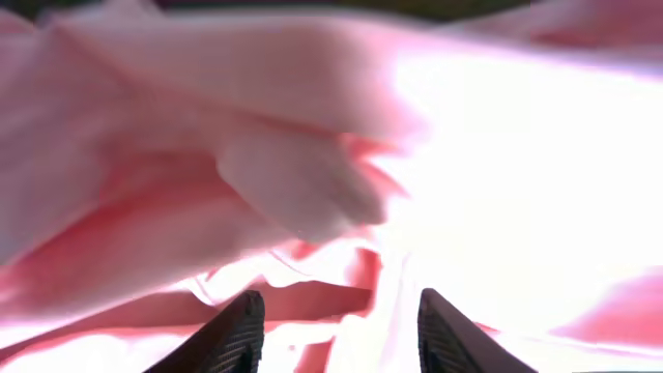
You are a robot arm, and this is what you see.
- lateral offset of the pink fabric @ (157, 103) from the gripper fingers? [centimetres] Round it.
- Left by 6 centimetres
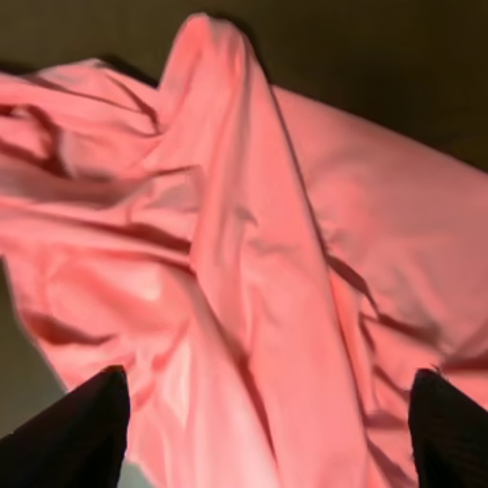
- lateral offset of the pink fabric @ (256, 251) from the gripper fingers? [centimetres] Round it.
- Left by 1 centimetre
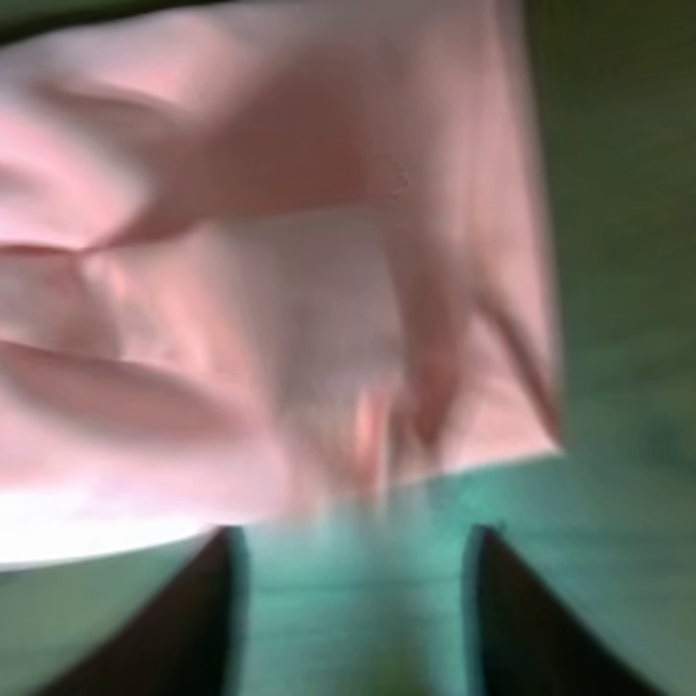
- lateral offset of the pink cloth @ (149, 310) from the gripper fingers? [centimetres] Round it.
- Left by 6 centimetres
